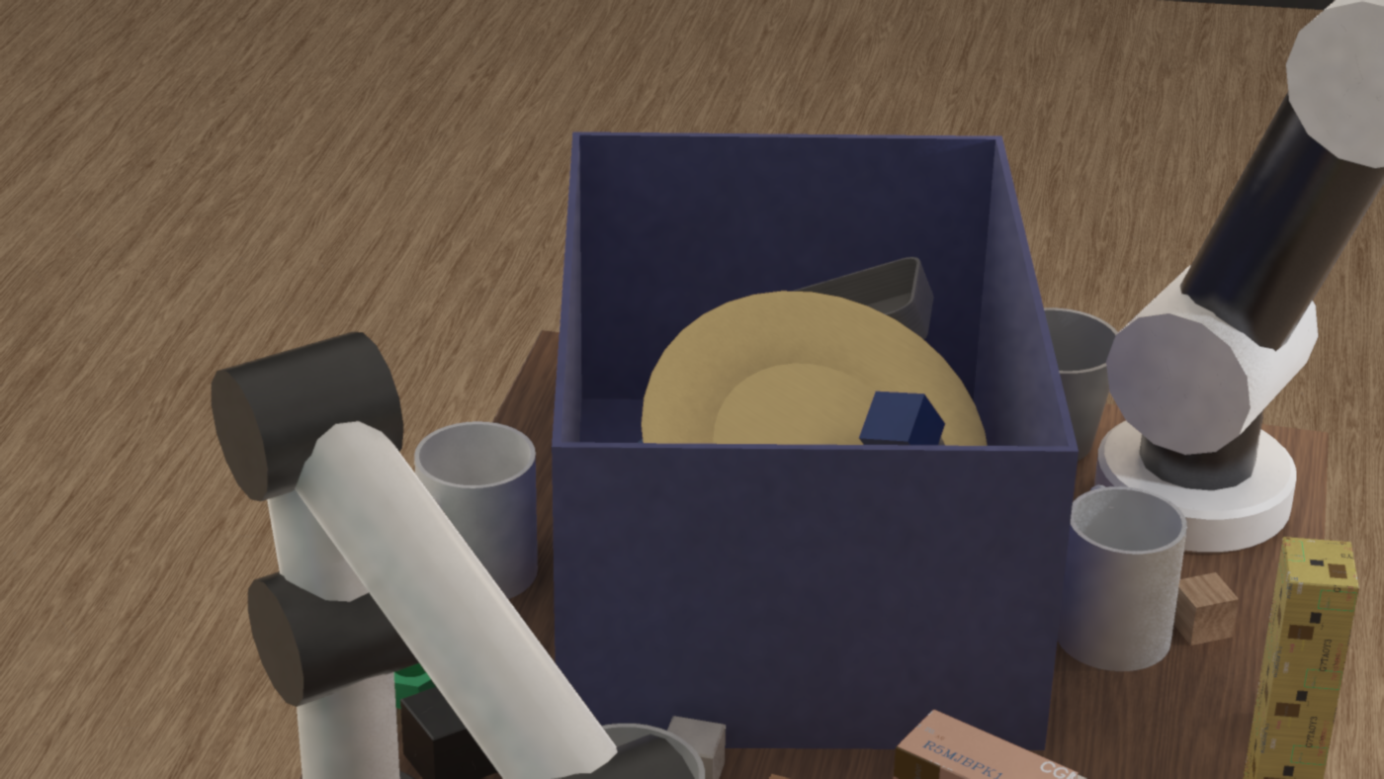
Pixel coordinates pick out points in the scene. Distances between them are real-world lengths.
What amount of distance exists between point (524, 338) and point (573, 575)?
65.58 inches

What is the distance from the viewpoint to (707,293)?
6.212 feet

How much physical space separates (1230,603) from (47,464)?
1.644 meters

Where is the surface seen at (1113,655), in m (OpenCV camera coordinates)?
(0.269, 0.170, 1.673)

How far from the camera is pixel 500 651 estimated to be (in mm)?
1316

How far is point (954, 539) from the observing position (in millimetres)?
1527

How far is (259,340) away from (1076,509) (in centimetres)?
169.1

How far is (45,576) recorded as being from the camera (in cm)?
276.2

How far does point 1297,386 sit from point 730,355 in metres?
1.587

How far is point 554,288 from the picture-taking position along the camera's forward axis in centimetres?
329.5

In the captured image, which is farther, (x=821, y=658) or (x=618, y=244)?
(x=618, y=244)

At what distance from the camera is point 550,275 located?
3.323 m

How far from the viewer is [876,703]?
1591mm

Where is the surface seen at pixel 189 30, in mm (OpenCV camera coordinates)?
(-754, -539, 3936)

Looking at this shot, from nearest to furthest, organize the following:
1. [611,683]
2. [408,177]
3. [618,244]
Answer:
[611,683], [618,244], [408,177]

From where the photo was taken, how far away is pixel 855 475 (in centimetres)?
150.2

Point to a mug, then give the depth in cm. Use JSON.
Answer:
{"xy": [486, 508], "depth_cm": 168.9}

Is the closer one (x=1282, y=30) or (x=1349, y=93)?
(x=1349, y=93)
